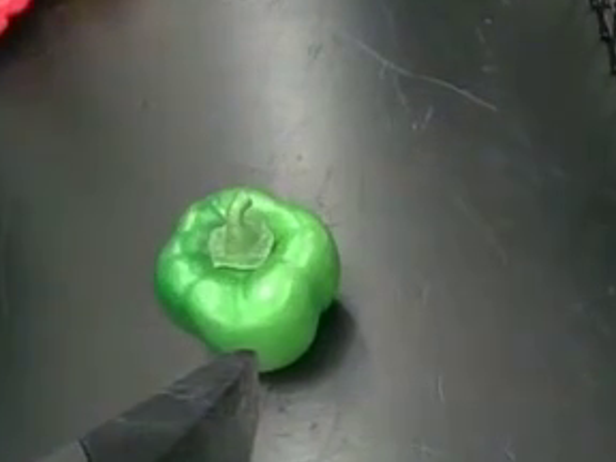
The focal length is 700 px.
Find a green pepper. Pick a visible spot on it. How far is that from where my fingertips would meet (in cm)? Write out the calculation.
Where the fingertips would meet: at (475, 392), depth ≈ 10.9 cm
Green pepper: at (247, 274), depth ≈ 28.2 cm
Ahead = object depth − fingertip depth = 28.2 − 10.9 = 17.3 cm
Right of the fingertips ≈ -7.6 cm
Down from the fingertips ≈ -1.8 cm
Distance = √(ahead² + right² + down²) = √(17.3² + (-7.6)² + (-1.8)²) = 19.0 cm
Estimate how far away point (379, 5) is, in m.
0.438
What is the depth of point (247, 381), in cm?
9.8
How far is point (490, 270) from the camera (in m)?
0.360
